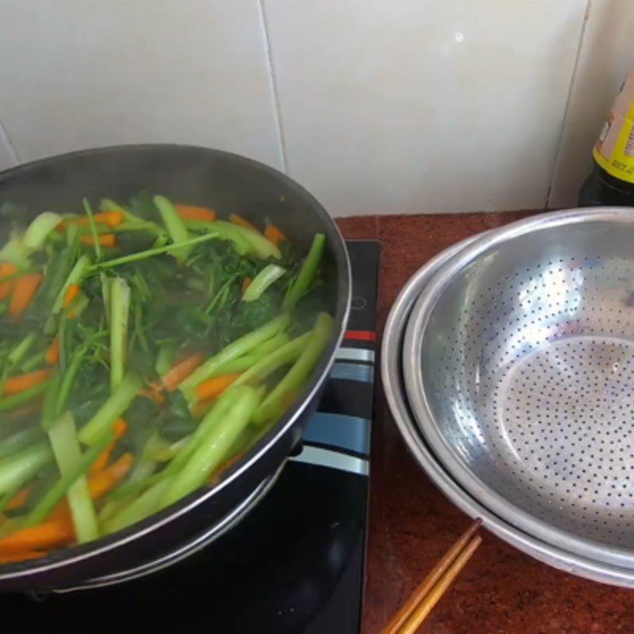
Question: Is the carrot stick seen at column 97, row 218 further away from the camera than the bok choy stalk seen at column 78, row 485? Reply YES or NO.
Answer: YES

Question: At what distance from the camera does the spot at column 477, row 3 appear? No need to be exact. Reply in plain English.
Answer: The spot at column 477, row 3 sits 71 centimeters from the camera.

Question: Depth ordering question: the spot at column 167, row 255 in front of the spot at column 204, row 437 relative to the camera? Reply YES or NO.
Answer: NO

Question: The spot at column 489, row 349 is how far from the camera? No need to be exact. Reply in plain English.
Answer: The camera is separated from the spot at column 489, row 349 by 74 centimeters.

